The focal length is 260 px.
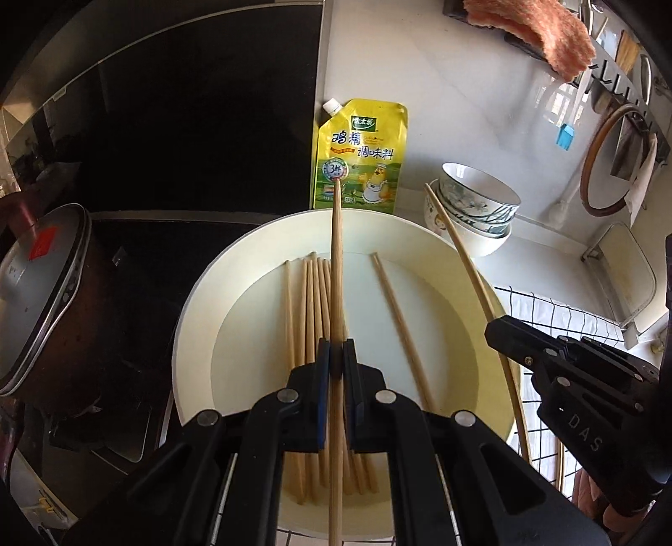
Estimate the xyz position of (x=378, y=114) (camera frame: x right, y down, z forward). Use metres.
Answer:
(0.059, -0.231, 0.297)

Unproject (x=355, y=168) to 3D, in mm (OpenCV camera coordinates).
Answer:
(28, -162, 343)

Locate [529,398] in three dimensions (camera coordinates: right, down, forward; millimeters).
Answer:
(245, 147, 231)

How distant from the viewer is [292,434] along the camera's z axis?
0.068 metres

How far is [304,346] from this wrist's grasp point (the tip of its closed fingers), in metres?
0.101

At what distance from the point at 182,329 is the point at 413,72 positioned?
1.269 feet

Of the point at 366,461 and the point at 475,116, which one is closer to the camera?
the point at 366,461

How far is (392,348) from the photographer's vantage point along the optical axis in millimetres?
237

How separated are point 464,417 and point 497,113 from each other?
0.402 metres

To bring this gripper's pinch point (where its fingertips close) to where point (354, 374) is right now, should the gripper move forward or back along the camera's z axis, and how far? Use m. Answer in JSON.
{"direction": "back", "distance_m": 0.041}

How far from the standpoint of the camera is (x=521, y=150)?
0.297 metres

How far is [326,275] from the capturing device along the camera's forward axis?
27.4 centimetres

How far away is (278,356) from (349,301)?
0.301 feet

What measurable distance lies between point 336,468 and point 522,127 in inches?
18.43

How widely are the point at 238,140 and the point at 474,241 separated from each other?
31.9 centimetres

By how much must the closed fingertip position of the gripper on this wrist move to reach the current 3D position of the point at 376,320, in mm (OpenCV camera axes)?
(41, 4, 123)

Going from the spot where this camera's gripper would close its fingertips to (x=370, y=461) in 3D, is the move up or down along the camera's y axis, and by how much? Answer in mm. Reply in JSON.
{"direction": "down", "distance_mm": 111}

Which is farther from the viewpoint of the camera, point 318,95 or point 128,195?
point 128,195

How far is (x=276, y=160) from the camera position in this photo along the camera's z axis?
11.22 inches

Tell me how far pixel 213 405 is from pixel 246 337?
7.2 cm

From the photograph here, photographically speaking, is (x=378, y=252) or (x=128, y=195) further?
(x=128, y=195)

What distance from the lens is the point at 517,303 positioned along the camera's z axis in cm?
30.1

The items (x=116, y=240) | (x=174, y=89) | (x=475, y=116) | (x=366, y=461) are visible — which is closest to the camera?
(x=366, y=461)

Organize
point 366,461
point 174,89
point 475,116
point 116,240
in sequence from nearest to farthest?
point 366,461, point 174,89, point 475,116, point 116,240

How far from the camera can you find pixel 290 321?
238mm

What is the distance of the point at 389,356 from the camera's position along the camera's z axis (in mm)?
232

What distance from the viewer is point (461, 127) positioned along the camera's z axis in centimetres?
29.4
